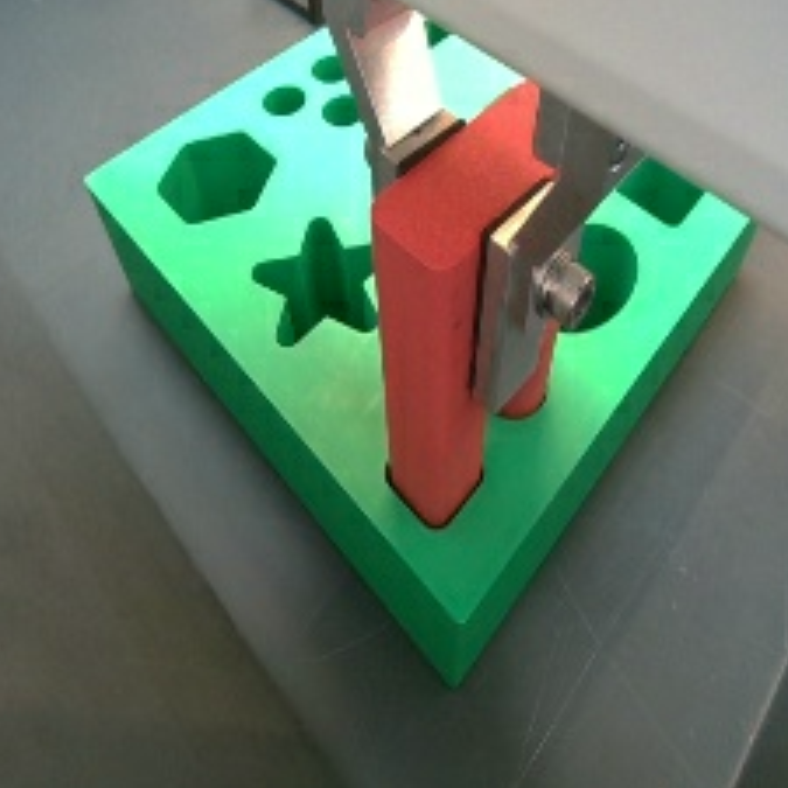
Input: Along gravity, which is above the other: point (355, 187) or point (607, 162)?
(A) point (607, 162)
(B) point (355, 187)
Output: A
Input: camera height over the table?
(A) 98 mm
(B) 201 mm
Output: B
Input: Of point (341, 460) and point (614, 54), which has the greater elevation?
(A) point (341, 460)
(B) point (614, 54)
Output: B
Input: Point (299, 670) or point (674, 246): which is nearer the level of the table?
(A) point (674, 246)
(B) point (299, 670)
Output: B
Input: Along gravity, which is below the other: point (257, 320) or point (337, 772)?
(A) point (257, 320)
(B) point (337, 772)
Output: B
